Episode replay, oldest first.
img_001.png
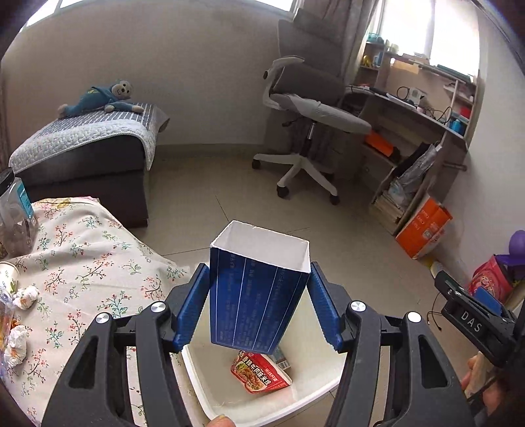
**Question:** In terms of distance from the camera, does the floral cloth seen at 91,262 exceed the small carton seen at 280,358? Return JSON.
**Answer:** {"estimate": false}

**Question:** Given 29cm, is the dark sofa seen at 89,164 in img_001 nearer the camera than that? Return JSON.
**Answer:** {"estimate": false}

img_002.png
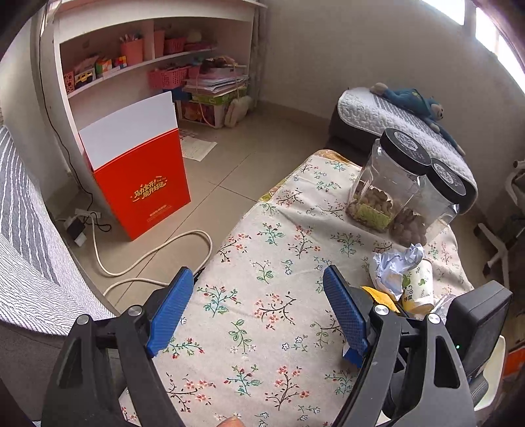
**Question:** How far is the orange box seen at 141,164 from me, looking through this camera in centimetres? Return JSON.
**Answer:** {"estimate_cm": 44.4}

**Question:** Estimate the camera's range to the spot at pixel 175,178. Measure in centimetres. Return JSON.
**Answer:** {"estimate_cm": 56.9}

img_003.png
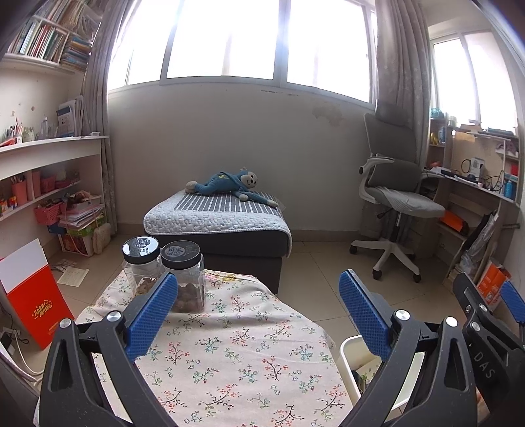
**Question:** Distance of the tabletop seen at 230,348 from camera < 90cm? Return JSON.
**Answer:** {"estimate": true}

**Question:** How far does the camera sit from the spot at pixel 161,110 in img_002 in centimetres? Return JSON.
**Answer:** {"estimate_cm": 39.6}

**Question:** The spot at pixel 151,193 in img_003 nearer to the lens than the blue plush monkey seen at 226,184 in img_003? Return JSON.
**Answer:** {"estimate": false}

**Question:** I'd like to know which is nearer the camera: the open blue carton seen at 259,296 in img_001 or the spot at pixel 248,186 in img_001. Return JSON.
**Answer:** {"estimate": "open blue carton seen at 259,296 in img_001"}

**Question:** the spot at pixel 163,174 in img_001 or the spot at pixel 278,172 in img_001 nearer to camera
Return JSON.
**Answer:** {"estimate": "spot at pixel 163,174 in img_001"}

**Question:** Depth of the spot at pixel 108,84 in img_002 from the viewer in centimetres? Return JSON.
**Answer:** {"estimate_cm": 57.8}

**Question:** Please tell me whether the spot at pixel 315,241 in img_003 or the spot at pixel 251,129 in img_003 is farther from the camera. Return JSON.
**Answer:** {"estimate": "spot at pixel 315,241 in img_003"}

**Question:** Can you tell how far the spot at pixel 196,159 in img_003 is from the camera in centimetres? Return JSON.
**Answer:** {"estimate_cm": 120.6}

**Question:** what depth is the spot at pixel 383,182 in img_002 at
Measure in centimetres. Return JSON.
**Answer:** {"estimate_cm": 26.0}

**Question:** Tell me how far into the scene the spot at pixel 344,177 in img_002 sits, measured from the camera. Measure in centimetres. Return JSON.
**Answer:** {"estimate_cm": 40.2}

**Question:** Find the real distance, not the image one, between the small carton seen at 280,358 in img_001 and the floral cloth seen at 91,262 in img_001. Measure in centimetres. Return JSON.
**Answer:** {"estimate_cm": 43.1}

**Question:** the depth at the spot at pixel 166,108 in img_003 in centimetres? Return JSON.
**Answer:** {"estimate_cm": 106.8}

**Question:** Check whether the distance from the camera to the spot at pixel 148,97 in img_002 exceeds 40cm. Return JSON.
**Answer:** {"estimate": true}

